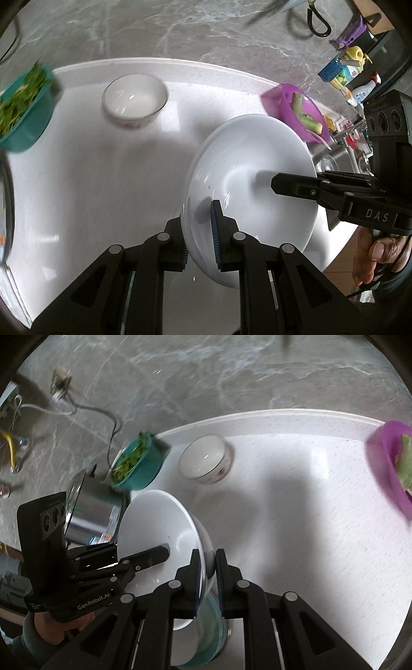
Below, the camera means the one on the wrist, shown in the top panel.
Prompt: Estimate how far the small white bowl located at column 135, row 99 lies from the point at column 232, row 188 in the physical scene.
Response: 11.5 inches.

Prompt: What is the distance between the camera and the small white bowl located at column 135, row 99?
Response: 11.9 inches.

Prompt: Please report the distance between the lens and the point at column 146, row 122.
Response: 11.4 inches.

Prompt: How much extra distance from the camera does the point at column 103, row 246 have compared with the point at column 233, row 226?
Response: 4.2 inches.

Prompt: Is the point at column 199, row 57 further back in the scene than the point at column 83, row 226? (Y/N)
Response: Y.

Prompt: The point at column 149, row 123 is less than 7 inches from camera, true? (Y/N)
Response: N.

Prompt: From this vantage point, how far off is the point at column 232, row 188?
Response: 5.2 inches.

